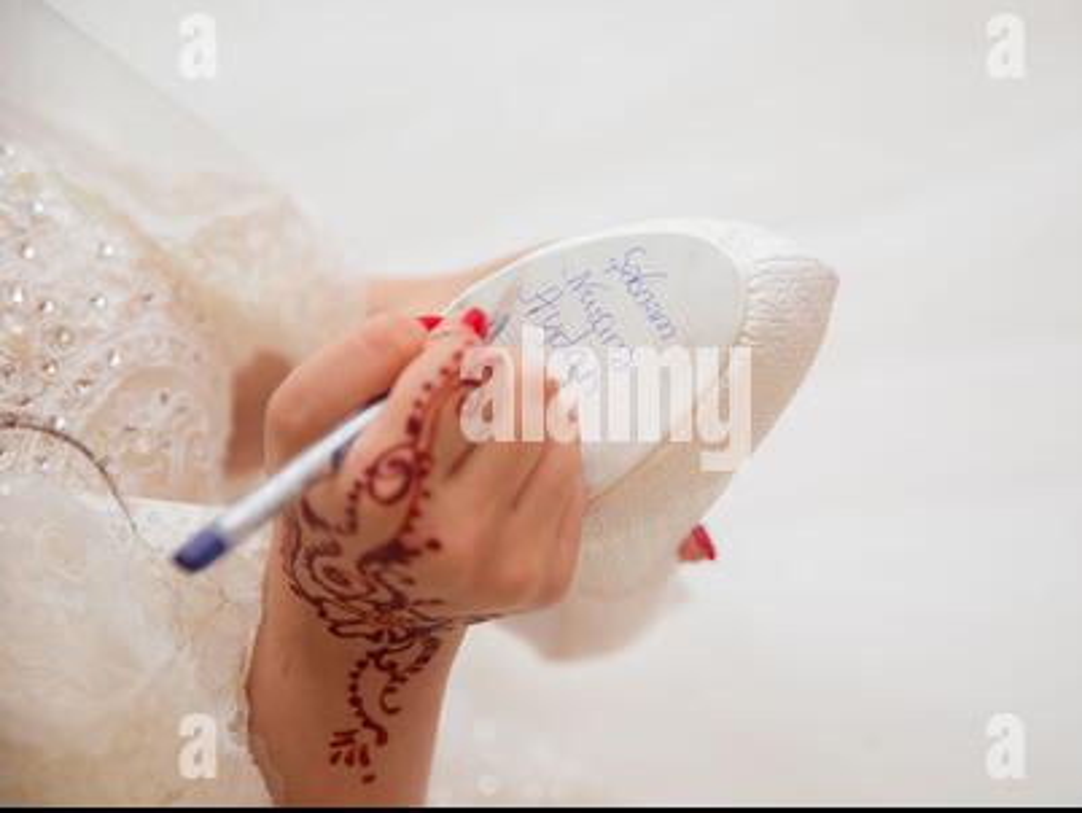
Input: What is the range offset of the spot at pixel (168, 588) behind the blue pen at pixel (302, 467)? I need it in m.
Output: ~0.11 metres
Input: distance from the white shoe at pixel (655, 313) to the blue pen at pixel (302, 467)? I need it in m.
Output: ~0.15 metres
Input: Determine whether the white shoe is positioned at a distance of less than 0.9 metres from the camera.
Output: yep
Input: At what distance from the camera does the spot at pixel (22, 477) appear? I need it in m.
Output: ~0.57 metres
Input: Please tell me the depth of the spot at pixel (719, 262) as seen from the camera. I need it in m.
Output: ~0.57 metres
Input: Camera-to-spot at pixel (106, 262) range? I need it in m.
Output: ~0.62 metres
